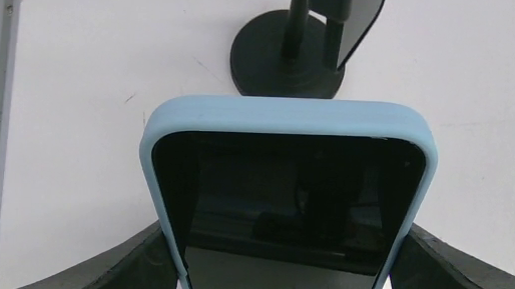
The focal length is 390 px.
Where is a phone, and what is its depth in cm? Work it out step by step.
Location: (289, 198)
Endpoints: (160, 222), (409, 228)
Size in pixels = √((409 − 160)² + (228 − 222)²) = 249 px
True size ≈ 7.5 cm
Depth = focal length × true size / size in pixels = 390 × 7.5 / 249 = 11.7 cm
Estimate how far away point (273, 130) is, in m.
0.095
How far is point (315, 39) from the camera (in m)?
0.382
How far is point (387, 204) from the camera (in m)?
0.112
